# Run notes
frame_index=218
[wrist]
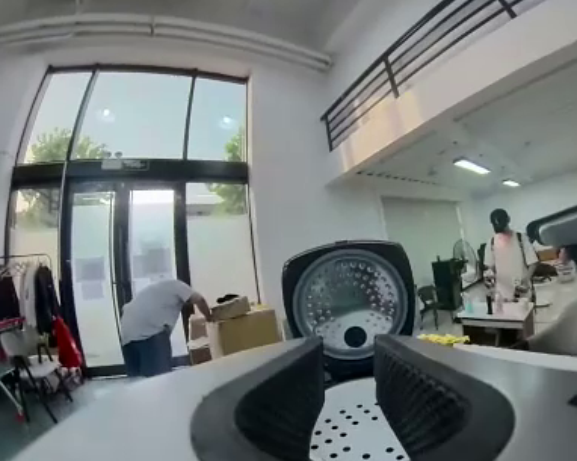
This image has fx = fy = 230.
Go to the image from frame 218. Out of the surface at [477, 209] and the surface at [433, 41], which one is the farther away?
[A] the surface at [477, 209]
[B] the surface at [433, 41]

A

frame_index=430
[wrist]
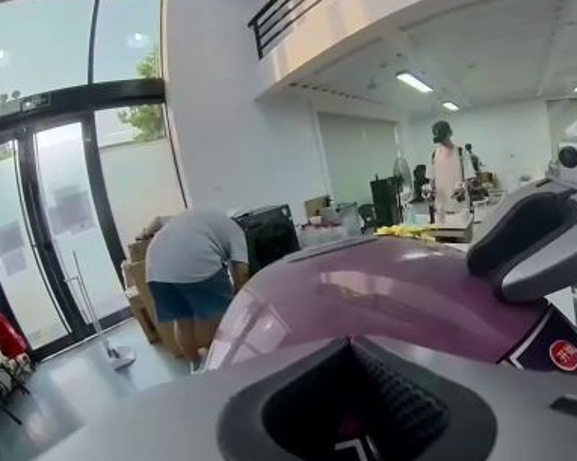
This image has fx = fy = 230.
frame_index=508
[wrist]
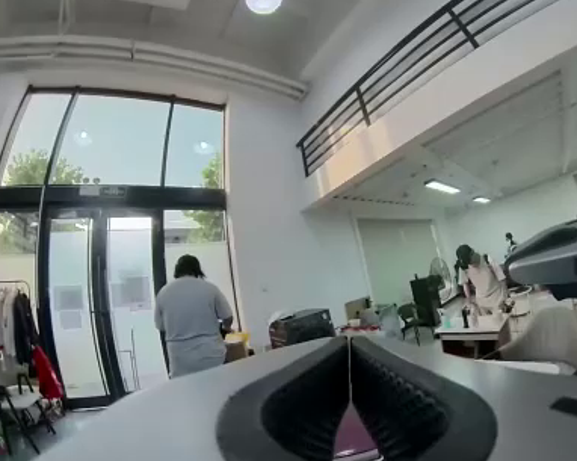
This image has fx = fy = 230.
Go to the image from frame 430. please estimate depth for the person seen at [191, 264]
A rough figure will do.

4 ft

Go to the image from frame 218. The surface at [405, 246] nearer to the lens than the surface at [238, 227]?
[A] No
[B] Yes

A

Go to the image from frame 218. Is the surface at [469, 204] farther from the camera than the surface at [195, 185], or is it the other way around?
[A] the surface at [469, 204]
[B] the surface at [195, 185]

A

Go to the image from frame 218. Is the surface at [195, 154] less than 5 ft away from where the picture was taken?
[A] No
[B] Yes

A

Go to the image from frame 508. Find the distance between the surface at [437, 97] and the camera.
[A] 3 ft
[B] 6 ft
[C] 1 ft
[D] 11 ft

B

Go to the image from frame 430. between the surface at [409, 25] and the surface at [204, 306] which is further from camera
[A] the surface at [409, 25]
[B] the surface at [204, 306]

A

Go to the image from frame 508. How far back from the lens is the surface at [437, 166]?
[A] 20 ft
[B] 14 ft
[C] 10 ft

C

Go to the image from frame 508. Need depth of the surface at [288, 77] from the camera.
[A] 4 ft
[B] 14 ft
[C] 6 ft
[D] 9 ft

B

